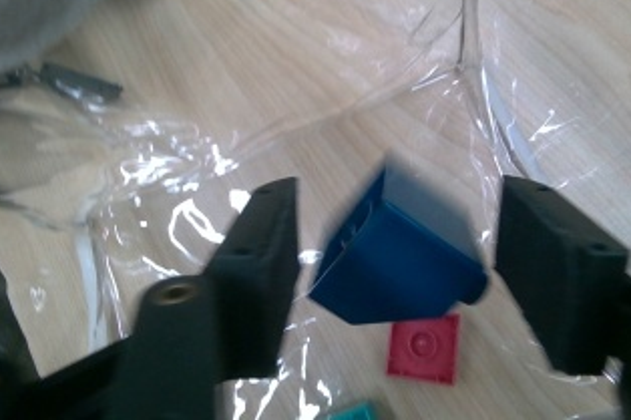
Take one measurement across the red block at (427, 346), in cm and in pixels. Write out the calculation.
True size ≈ 3.1 cm
Opposite edges: (391, 343), (457, 349)
Size in pixels = sqrt((457 - 391)^2 + (349 - 343)^2) = 66 px
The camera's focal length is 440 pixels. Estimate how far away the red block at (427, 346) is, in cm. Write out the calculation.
Depth = focal length * true size / size in pixels = 440 * 3.1 / 66 = 20.7 cm
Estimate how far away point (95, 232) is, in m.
0.250
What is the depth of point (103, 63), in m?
0.284
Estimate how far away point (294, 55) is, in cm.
26.7
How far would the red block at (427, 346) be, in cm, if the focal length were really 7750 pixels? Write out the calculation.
Depth = focal length * true size / size in pixels = 7750 * 3.1 / 66 = 364.0 cm
